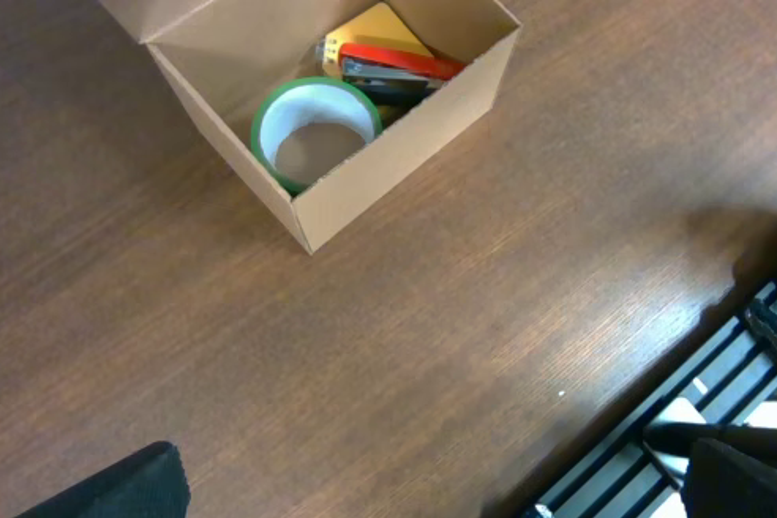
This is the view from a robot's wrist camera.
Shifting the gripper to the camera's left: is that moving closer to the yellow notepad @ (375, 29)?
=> yes
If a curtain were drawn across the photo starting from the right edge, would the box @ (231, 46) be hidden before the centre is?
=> no
